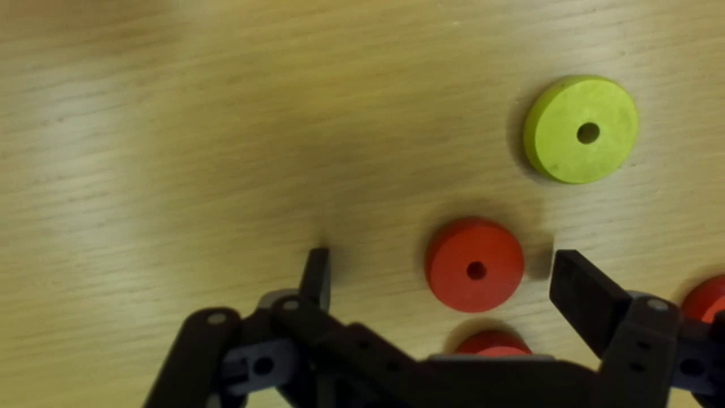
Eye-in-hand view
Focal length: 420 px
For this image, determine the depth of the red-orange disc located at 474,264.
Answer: The camera is 15.9 cm from the red-orange disc located at 474,264.
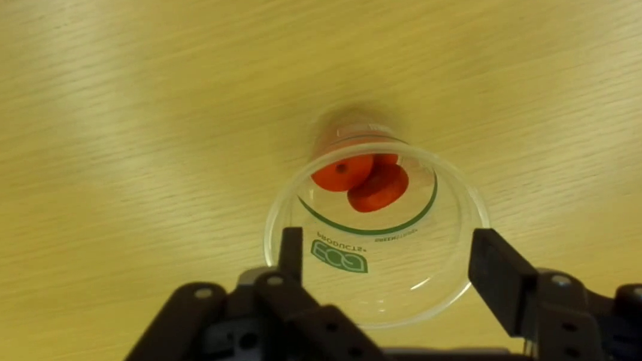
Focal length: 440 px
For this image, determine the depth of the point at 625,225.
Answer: The camera is 31.0 cm from the point at 625,225.
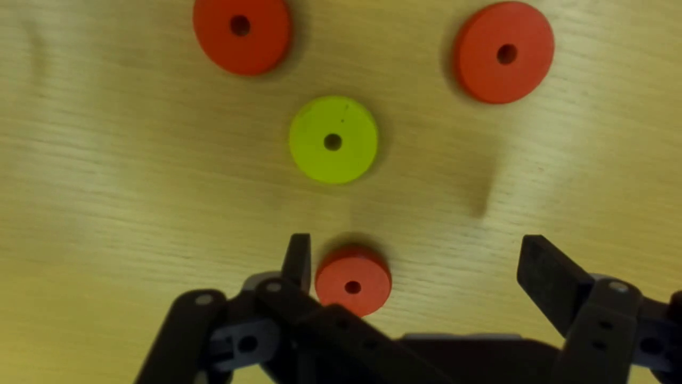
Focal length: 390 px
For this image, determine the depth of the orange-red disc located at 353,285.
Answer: The camera is 19.1 cm from the orange-red disc located at 353,285.
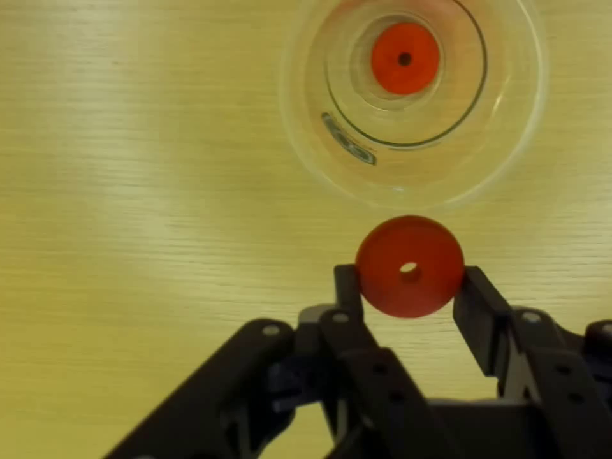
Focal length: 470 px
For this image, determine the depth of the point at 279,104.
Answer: The camera is 28.0 cm from the point at 279,104.
